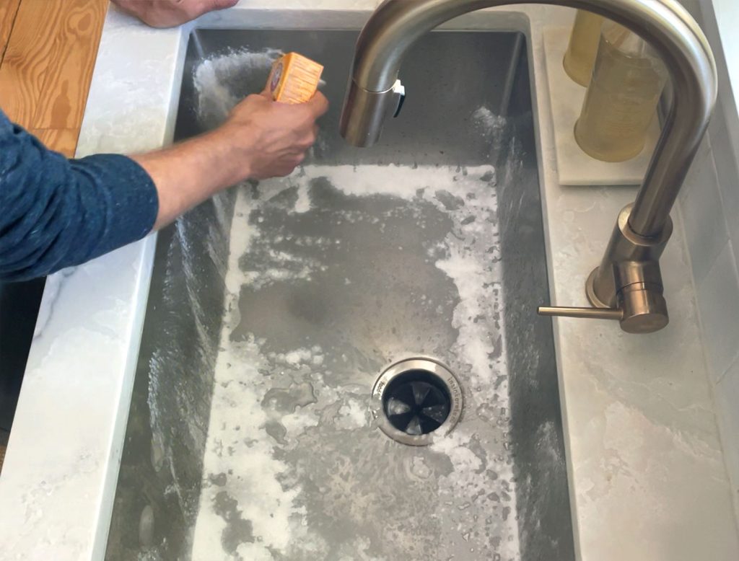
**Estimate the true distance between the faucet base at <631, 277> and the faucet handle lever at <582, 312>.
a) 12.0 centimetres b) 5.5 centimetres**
b) 5.5 centimetres

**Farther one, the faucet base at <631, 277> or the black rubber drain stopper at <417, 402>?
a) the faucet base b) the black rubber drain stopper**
b) the black rubber drain stopper

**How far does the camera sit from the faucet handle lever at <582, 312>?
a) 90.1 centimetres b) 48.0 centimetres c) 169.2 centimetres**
a) 90.1 centimetres

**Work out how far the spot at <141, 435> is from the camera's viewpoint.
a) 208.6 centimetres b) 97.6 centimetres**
b) 97.6 centimetres

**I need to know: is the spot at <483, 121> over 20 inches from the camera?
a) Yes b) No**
a) Yes

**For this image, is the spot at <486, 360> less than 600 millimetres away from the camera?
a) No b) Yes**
a) No

